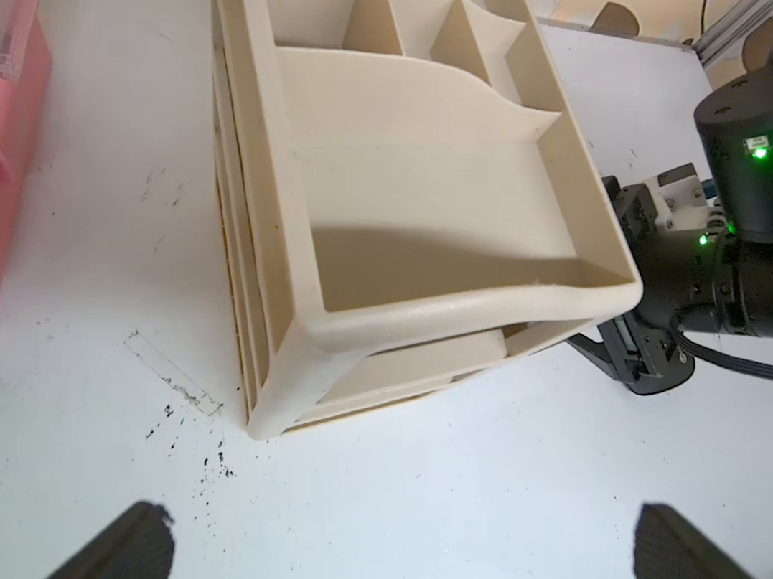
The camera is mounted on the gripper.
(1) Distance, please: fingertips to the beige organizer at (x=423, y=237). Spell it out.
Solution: Twelve centimetres
